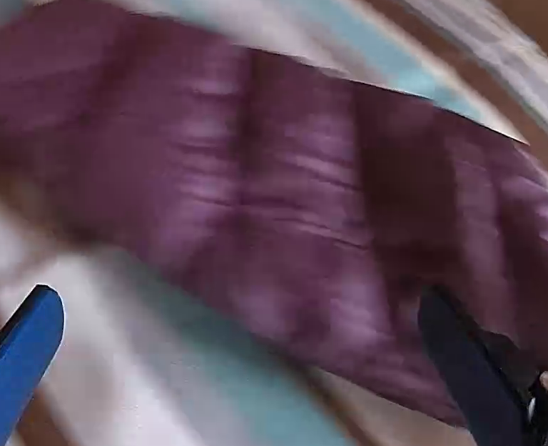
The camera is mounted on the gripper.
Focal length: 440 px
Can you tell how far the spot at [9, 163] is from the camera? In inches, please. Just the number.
5.9
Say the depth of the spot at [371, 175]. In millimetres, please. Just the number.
172
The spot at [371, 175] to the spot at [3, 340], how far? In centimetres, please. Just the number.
14.2
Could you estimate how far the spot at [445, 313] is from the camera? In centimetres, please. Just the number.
9.6
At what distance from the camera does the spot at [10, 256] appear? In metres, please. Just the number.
0.140
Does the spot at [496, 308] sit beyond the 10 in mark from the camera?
nope
